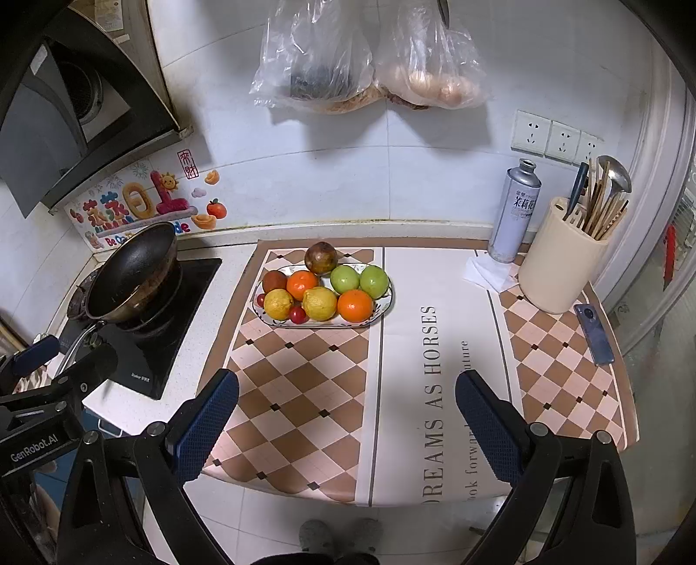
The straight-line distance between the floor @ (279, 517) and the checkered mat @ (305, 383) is 90.7cm.
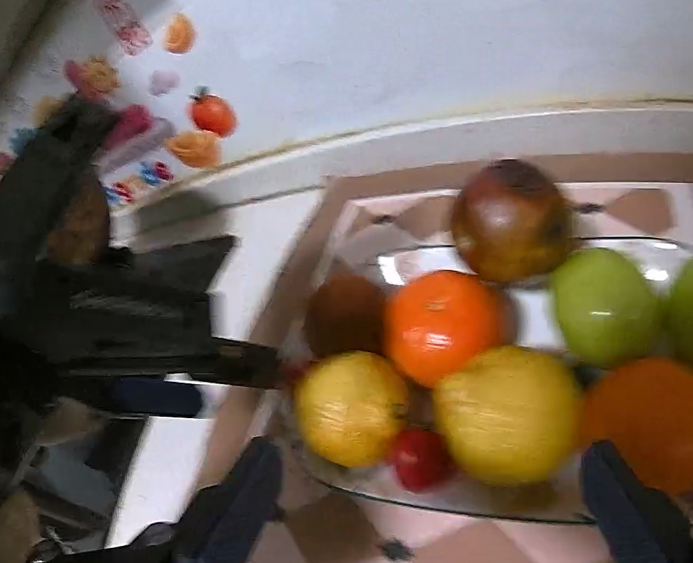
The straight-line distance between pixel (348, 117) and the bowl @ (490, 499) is 33.1cm.
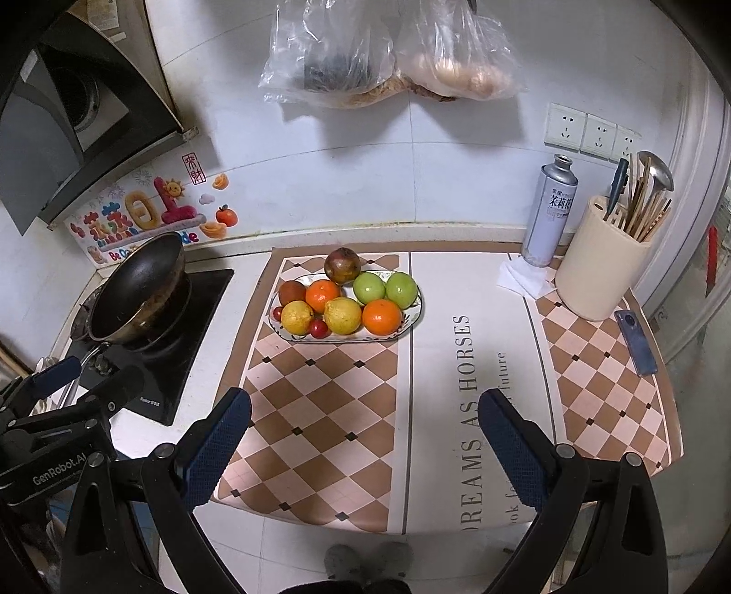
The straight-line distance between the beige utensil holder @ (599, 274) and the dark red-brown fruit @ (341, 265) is 46.2cm.
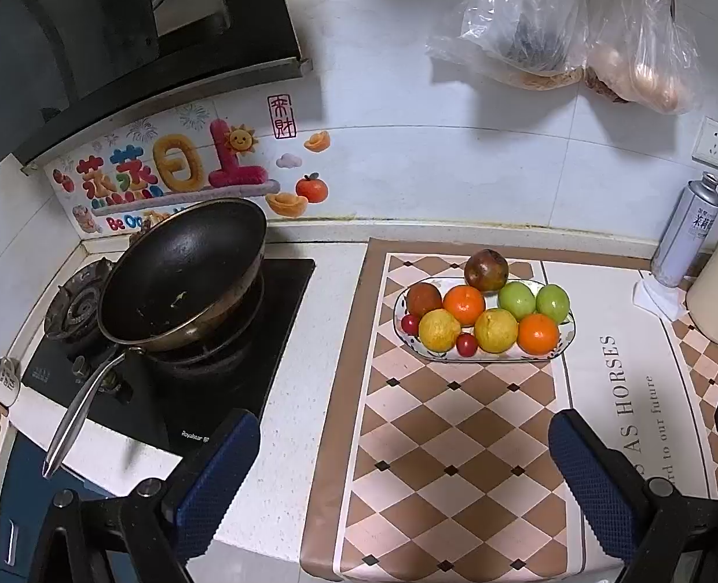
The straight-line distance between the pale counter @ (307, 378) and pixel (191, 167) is 48.1cm.
